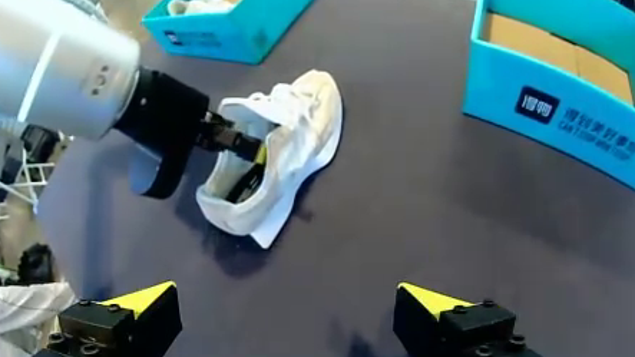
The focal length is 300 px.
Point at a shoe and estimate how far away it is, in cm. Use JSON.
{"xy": [298, 119], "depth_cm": 38.5}
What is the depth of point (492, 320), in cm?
6.3
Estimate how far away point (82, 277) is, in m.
0.530
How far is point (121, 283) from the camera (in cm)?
48.3
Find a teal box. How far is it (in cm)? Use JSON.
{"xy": [518, 92], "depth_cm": 29.0}
